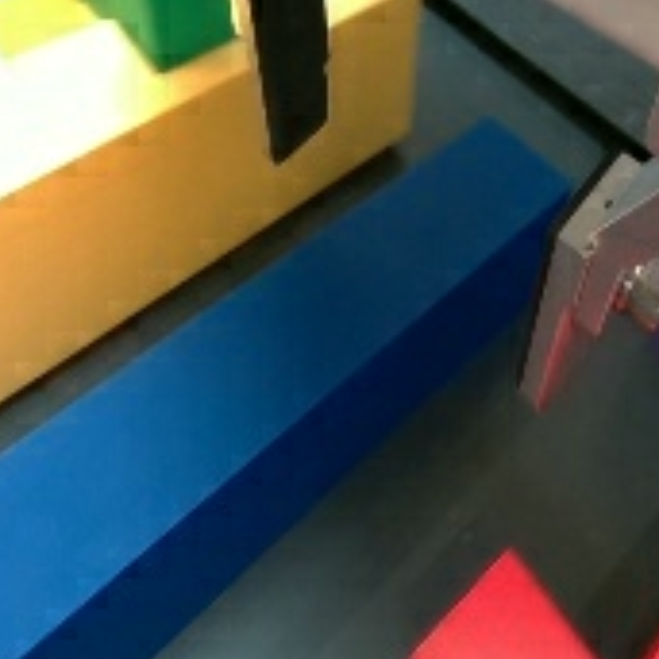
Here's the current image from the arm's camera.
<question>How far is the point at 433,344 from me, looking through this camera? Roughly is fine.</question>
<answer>176 millimeters</answer>
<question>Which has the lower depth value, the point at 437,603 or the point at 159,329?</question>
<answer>the point at 437,603</answer>
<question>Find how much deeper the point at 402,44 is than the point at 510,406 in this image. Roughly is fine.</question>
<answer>38 millimeters</answer>
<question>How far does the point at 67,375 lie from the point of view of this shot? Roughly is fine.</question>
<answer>198 millimeters</answer>
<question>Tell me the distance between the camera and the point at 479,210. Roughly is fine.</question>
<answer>184 millimeters</answer>
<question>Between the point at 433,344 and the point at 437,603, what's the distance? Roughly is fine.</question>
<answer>55 millimeters</answer>
